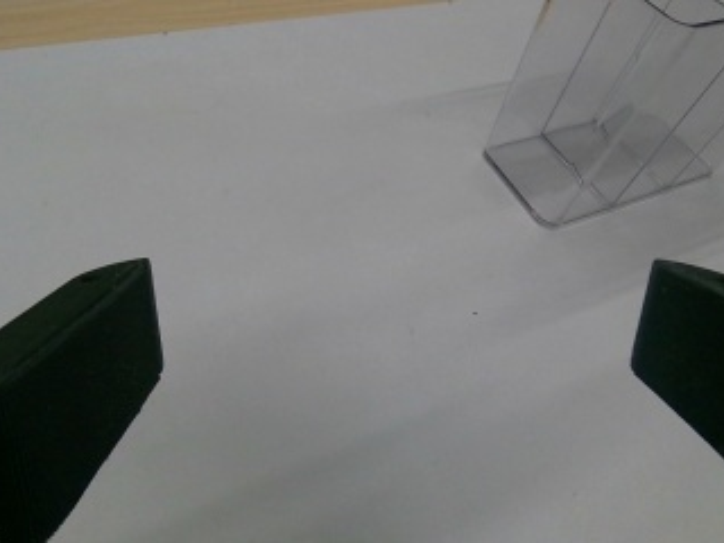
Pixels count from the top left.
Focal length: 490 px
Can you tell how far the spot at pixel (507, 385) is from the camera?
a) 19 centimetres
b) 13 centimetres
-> a
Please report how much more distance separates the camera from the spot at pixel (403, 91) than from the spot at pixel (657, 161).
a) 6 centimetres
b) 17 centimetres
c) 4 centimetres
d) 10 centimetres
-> a
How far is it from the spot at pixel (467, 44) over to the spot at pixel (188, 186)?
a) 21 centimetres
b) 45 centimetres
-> a
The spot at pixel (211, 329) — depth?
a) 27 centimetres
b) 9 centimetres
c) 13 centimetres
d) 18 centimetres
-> d
